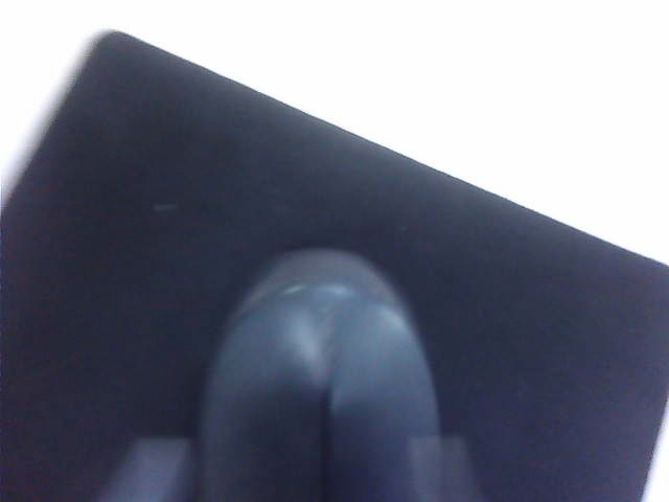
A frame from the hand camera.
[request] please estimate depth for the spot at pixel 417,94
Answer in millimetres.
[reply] Its depth is about 162 mm.
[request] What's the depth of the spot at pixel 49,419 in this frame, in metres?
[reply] 0.13 m from the camera.
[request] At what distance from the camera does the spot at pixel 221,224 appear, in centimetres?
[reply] About 15 cm from the camera.
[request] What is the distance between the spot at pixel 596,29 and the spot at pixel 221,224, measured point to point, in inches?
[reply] 6 in
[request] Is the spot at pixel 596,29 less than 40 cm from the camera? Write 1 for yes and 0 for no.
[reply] 1
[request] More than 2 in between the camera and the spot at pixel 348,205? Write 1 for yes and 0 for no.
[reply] 1
